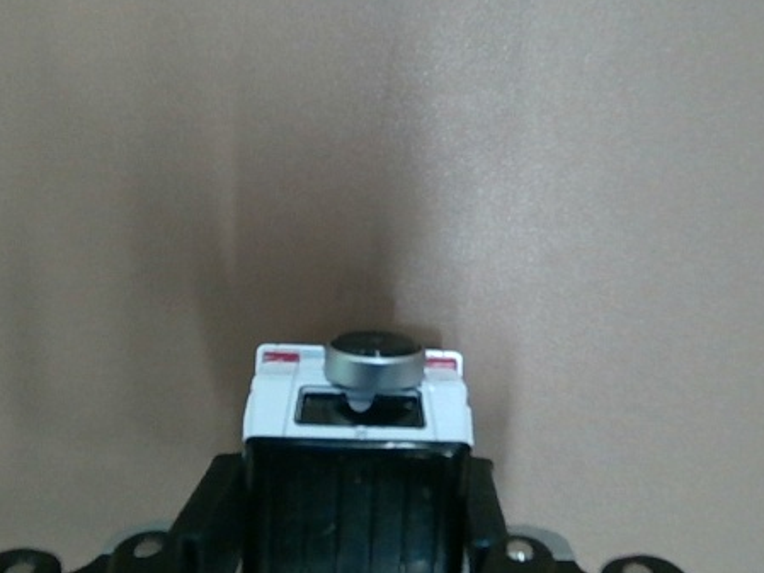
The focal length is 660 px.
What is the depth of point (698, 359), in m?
0.183
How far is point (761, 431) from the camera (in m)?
0.187
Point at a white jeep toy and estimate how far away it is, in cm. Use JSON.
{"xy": [358, 517], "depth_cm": 12.6}
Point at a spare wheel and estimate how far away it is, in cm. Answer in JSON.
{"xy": [373, 354], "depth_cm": 13.8}
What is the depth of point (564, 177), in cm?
17.4
